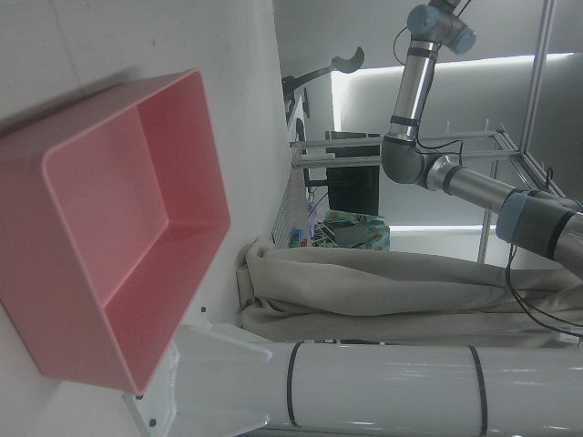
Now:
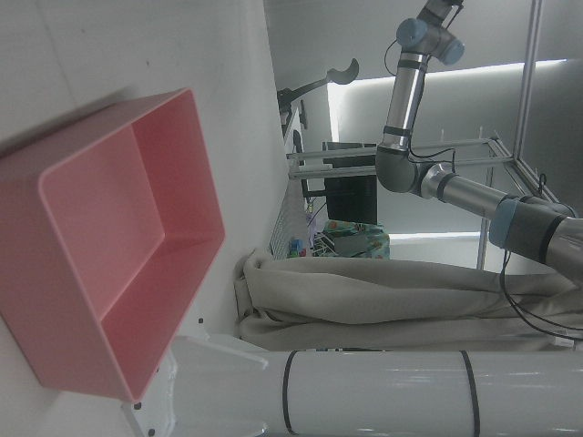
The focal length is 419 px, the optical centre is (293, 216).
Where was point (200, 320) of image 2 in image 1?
[203, 309]
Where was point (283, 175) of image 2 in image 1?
[286, 163]
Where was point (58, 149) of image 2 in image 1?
[62, 128]
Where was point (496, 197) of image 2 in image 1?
[503, 190]
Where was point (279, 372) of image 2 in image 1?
[283, 364]
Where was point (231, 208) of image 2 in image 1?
[235, 196]
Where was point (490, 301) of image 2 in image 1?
[495, 296]
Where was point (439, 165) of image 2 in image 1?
[446, 157]
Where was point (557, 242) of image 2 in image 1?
[565, 237]
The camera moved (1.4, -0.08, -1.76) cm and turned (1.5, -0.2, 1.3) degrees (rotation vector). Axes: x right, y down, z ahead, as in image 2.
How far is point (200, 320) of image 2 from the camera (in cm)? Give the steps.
Same point in image 1: (203, 309)
Lens distortion: small
With the camera's turn undone = (203, 309) rotated by (-1.5, 0.2, -1.3) degrees = (206, 323)
Disparity in x = 206 - 200 = 6 px, too small to triangulate
Depth: about 77.4 cm
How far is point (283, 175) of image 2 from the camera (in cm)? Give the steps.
Same point in image 1: (286, 163)
Lens distortion: small
With the camera's turn undone = (286, 163) rotated by (-1.5, 0.2, -1.3) degrees = (286, 174)
Disparity in x = 286 - 283 = 3 px, too small to triangulate
Depth: about 170.4 cm
